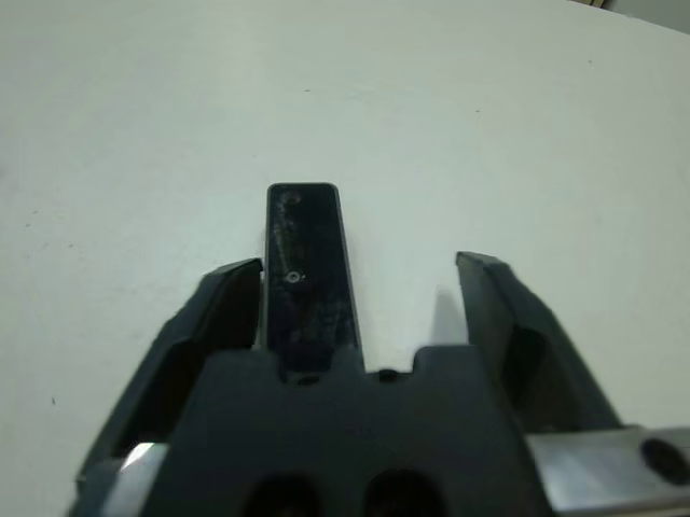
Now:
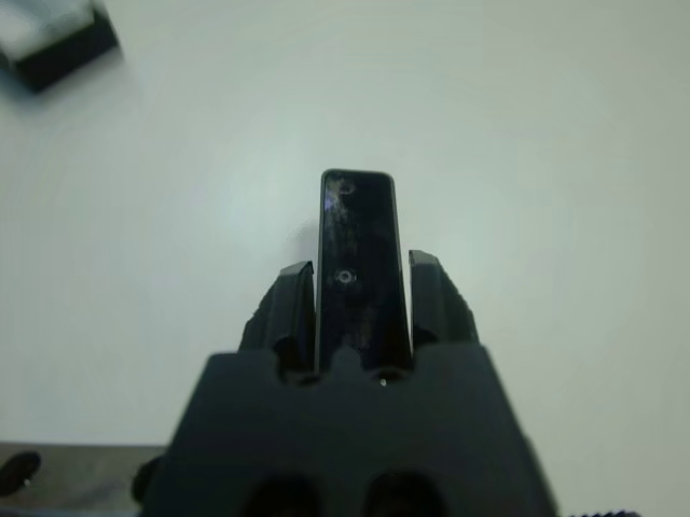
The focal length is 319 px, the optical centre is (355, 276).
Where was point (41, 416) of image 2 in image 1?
out of view
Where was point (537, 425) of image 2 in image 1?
hidden
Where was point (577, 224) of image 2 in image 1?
[481, 172]
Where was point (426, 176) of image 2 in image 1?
[322, 164]
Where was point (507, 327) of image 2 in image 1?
[445, 281]
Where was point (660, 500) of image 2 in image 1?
[668, 407]
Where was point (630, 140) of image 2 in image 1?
[505, 95]
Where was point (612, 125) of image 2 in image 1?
[486, 87]
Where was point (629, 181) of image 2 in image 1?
[516, 127]
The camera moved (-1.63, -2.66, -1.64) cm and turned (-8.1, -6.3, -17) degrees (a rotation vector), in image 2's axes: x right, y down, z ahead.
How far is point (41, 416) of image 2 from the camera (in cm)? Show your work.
In image 1: out of view, so can't triangulate
Depth ~ 10.6 cm
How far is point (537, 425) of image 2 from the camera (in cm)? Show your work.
In image 1: hidden, so can't triangulate
Depth ~ 12.8 cm
